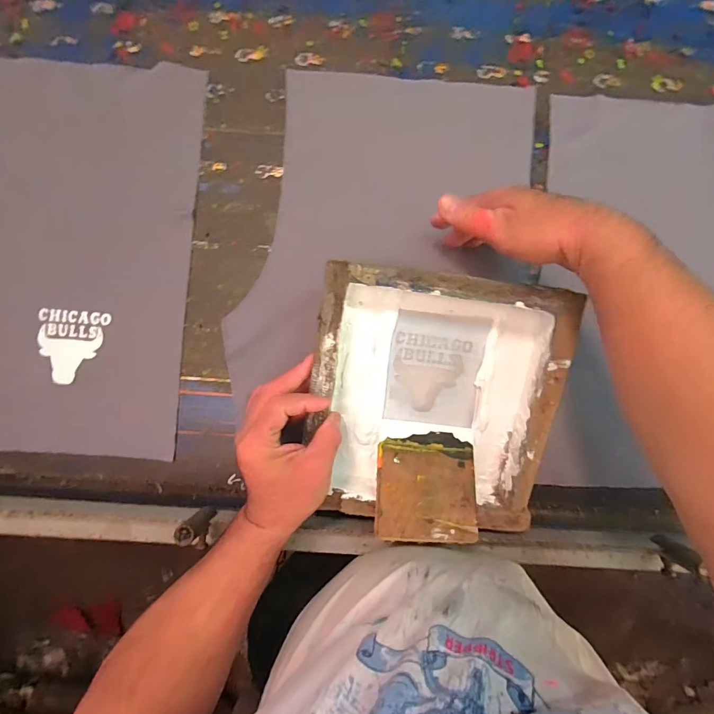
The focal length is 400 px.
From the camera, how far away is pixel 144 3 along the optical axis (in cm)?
50.4

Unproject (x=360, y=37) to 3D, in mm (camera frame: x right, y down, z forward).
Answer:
(5, -406, 505)

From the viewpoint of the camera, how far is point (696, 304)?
269 mm

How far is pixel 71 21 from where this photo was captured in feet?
1.627

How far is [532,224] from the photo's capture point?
320mm

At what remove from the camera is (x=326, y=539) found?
45.4 cm

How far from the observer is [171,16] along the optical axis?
19.79 inches

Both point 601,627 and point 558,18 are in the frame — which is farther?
point 601,627

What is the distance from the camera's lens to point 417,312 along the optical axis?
41.2 centimetres

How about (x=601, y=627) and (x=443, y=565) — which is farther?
(x=601, y=627)

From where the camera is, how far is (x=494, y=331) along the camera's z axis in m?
0.415

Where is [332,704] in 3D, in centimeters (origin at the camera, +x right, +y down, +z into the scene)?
(-1.6, 22.4, 25.5)

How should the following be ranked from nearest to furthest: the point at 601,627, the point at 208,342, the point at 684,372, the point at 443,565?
1. the point at 684,372
2. the point at 443,565
3. the point at 208,342
4. the point at 601,627

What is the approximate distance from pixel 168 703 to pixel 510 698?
0.861ft

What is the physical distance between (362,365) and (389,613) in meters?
0.227

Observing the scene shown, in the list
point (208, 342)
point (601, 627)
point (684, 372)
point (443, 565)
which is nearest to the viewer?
point (684, 372)

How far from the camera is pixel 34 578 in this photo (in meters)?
1.306

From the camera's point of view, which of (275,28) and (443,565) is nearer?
(443,565)

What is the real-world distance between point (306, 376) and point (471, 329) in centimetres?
17.8

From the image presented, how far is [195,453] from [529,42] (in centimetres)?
65.8

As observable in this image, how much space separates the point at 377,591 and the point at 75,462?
364 millimetres

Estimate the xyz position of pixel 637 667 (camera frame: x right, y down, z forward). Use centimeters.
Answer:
(90.3, 99.7, 127.3)

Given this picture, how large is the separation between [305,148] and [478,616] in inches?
20.57
